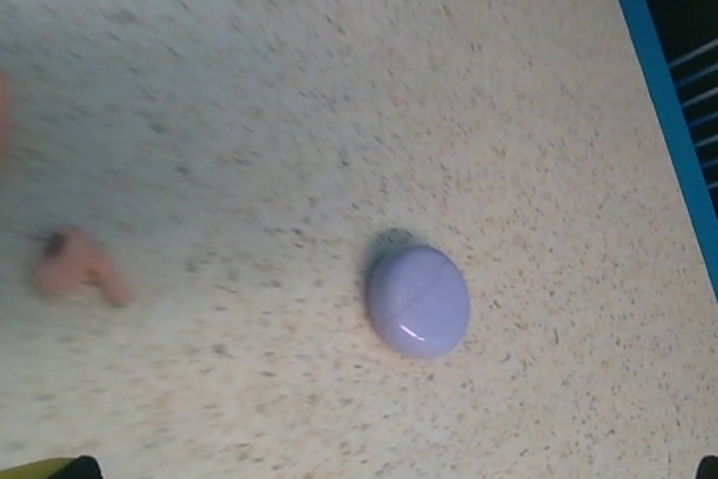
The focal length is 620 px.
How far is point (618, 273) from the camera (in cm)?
39.1
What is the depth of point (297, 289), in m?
0.25
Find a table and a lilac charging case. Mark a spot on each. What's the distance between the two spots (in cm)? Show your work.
Table: at (279, 15), depth: about 27.4 cm
Lilac charging case: at (419, 300), depth: about 25.6 cm
Difference across the image: about 14.0 cm
Depth difference = 27.4 - 25.6 = 1.8 cm
Distance = sqrt(difference across the image^2 + depth difference^2) = sqrt(14.0^2 + 1.8^2) = 14.1 cm
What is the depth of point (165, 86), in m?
0.23
